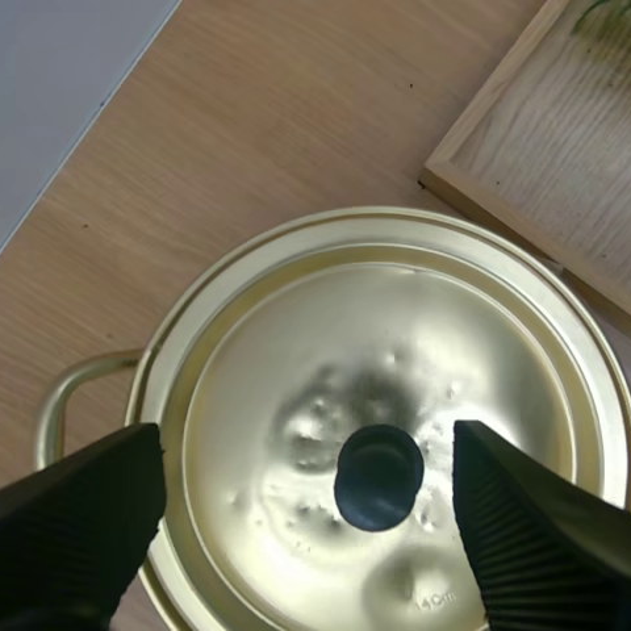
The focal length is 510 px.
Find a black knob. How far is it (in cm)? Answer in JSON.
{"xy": [379, 476], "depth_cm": 13.9}
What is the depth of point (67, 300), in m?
0.249
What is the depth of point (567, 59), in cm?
23.2
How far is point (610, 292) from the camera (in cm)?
21.4
